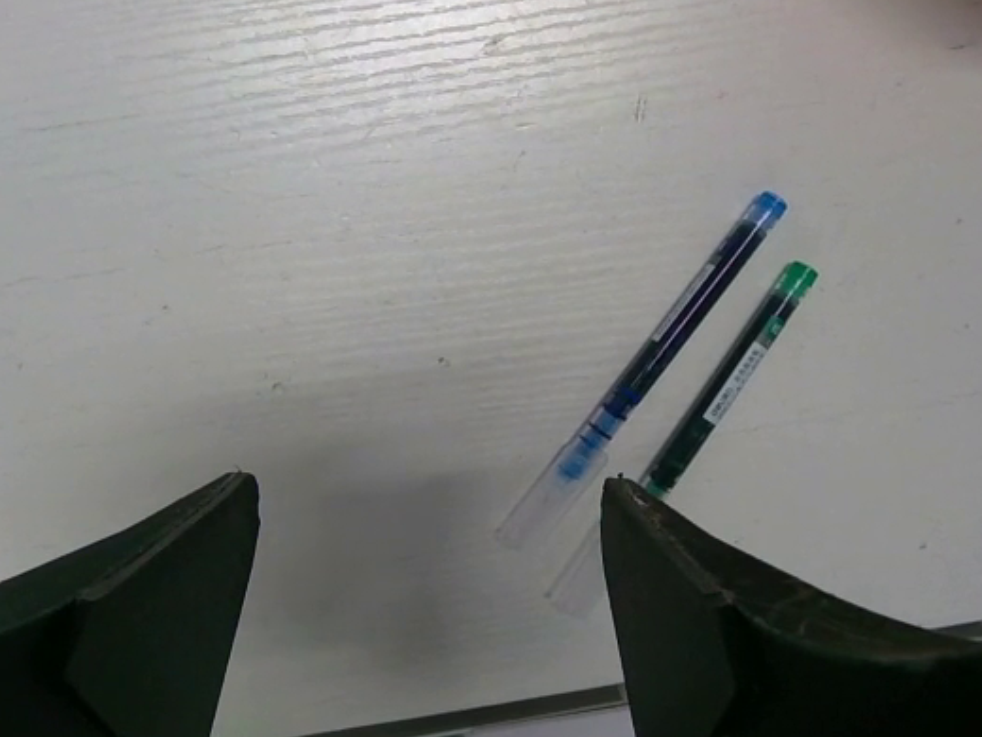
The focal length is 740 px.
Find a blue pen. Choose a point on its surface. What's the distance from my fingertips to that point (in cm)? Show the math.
Where the fingertips would meet: pixel (425, 493), depth ~ 14.9 cm
Blue pen: pixel (576, 463), depth ~ 25.1 cm
Forward = object depth - fingertip depth = 25.1 - 14.9 = 10.2 cm
Right of the fingertips ~ 4.7 cm
Down from the fingertips ~ 0.2 cm
Distance = sqrt(forward**2 + right**2 + down**2) = sqrt(10.2**2 + 4.7**2 + 0.2**2) = 11.2 cm
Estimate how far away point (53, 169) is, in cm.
22.0
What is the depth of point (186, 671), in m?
0.11
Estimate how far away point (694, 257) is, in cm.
24.0
